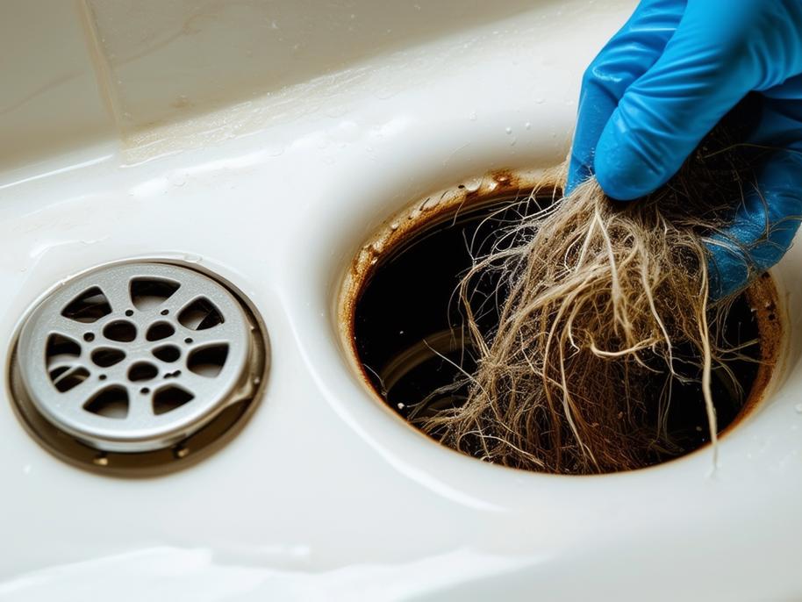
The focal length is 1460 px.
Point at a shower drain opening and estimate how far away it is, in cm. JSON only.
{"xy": [431, 312], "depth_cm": 47.4}
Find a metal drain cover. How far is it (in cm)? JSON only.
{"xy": [136, 357], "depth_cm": 38.9}
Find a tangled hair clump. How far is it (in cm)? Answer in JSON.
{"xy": [594, 327], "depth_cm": 40.6}
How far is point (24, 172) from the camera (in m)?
0.432
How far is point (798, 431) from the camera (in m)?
0.388
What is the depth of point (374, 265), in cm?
44.4
